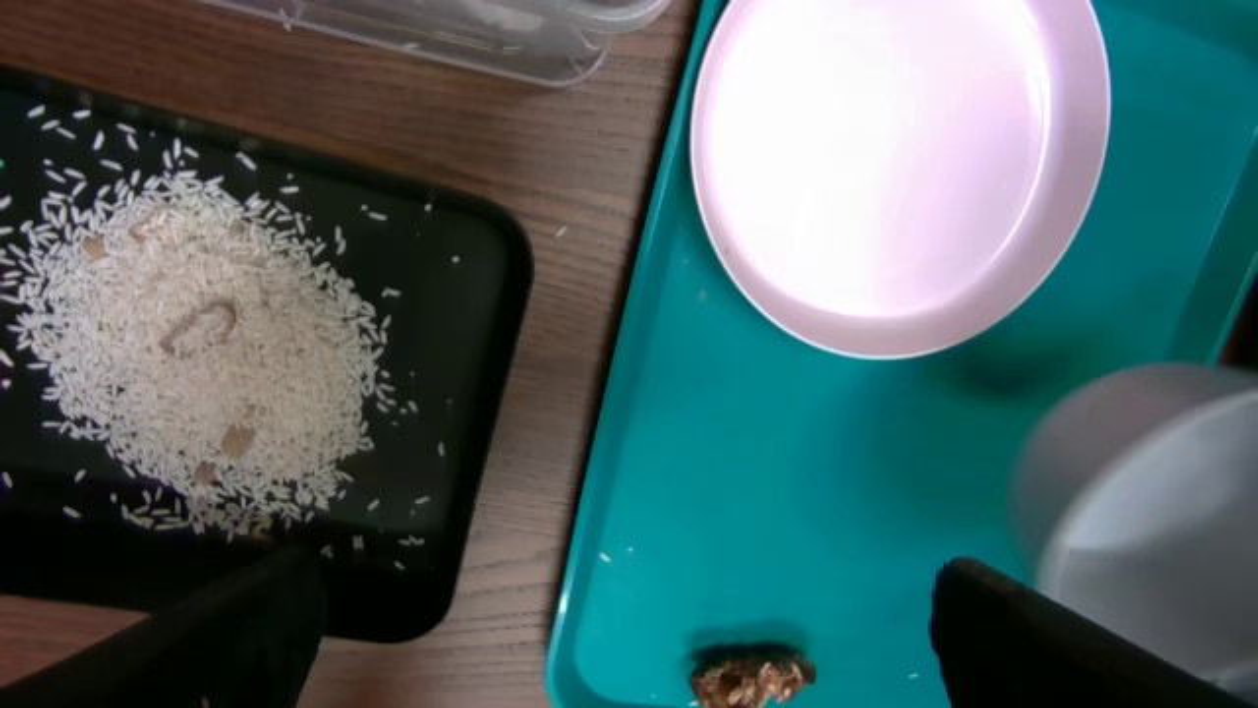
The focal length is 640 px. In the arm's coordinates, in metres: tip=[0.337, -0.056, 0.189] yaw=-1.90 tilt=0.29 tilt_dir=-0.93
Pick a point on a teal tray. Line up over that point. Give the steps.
Teal tray: pixel (800, 469)
Going straight down, the gripper lands at: (556, 335)
Offset right in the image ≈ 0.119 m
Offset up in the image ≈ -0.070 m
Image right, in the arm's axes = (cos(yaw), sin(yaw)) = (cos(-1.90), sin(-1.90)) = (-0.323, -0.946)
Image up, in the arm's axes = (-sin(yaw), cos(yaw)) = (0.946, -0.323)
Move = offset right × image right + offset up × image up = 0.119 × (-0.323, -0.946) + (-0.070) × (0.946, -0.323) = (-0.105, -0.090) m
Target = tip + move = (0.337, -0.056) + (-0.105, -0.090) = (0.232, -0.146) m
Length of the move = √((-0.105)² + (-0.090)²) = 0.138 m
Already lined up (within 0.02 m)? 0.138 ≥ 0.02, so no
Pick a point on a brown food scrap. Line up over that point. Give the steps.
Brown food scrap: pixel (743, 677)
Going straight down, the gripper lands at: (556, 335)
Offset right in the image ≈ 0.089 m
Offset up in the image ≈ -0.175 m
Image right, in the arm's axes = (cos(yaw), sin(yaw)) = (cos(-1.90), sin(-1.90)) = (-0.323, -0.946)
Image up, in the arm's axes = (-sin(yaw), cos(yaw)) = (0.946, -0.323)
Move = offset right × image right + offset up × image up = 0.089 × (-0.323, -0.946) + (-0.175) × (0.946, -0.323) = (-0.194, -0.028) m
Target = tip + move = (0.337, -0.056) + (-0.194, -0.028) = (0.143, -0.084) m
Length of the move = √((-0.194)² + (-0.028)²) = 0.196 m
Already lined up (within 0.02 m)? 0.196 ≥ 0.02, so no
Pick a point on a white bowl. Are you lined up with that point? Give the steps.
White bowl: pixel (901, 124)
Going straight down, the gripper lands at: (556, 335)
Offset right in the image ≈ 0.152 m
Offset up in the image ≈ 0.092 m
Image right, in the arm's axes = (cos(yaw), sin(yaw)) = (cos(-1.90), sin(-1.90)) = (-0.323, -0.946)
Image up, in the arm's axes = (-sin(yaw), cos(yaw)) = (0.946, -0.323)
Move = offset right × image right + offset up × image up = 0.152 × (-0.323, -0.946) + 0.092 × (0.946, -0.323) = (0.038, -0.174) m
Target = tip + move = (0.337, -0.056) + (0.038, -0.174) = (0.375, -0.230) m
Length of the move = √(0.038² + (-0.174)²) = 0.178 m
Lined up (within 0.02 m)? 0.178 ≥ 0.02, so no
